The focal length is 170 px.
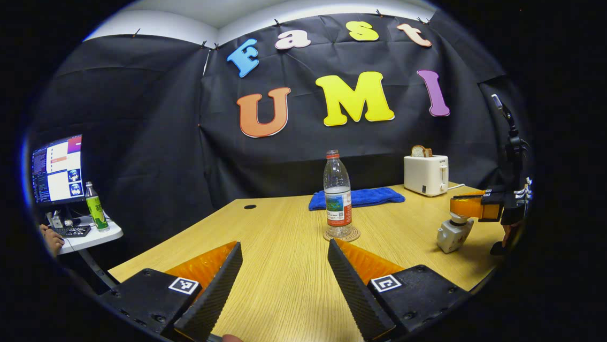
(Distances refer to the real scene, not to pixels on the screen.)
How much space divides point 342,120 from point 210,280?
75.1cm

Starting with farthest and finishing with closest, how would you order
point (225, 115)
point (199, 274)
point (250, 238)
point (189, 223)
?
point (225, 115), point (189, 223), point (250, 238), point (199, 274)

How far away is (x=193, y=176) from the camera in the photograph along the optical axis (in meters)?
0.76

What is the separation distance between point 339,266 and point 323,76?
0.84 m

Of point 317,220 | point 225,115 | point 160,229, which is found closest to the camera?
point 317,220

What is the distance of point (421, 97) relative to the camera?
62.5cm

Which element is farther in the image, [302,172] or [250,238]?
[302,172]

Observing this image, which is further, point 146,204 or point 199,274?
point 146,204

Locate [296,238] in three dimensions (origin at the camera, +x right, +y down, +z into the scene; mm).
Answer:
(-13, 172, 358)

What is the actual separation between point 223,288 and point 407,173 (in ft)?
2.36

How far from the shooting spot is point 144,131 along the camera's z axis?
0.53m

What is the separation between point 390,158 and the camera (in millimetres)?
691

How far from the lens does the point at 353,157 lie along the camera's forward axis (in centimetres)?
70.8

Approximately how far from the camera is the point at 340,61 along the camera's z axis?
2.223 ft

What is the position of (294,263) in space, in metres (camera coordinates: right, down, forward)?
(-0.011, 0.184, 0.261)

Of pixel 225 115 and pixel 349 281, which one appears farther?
pixel 225 115

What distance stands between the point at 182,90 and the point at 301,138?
78.3 cm

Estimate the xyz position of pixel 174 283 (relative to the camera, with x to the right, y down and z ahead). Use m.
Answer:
(-0.067, 0.069, 0.051)

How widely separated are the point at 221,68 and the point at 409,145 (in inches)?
46.20

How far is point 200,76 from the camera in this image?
80.2 cm

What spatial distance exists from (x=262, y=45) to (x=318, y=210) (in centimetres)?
109.0

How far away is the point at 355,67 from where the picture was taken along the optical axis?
67.0 cm

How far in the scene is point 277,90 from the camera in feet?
2.46
